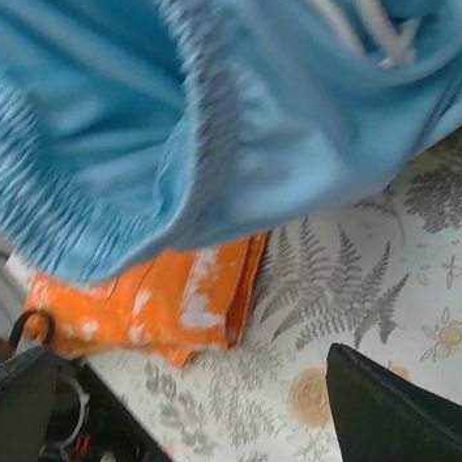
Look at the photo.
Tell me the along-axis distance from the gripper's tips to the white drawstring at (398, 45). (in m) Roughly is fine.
~0.15 m.
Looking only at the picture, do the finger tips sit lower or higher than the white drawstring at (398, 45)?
Lower.
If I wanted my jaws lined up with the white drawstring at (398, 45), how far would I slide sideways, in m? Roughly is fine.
Right 0.09 m.
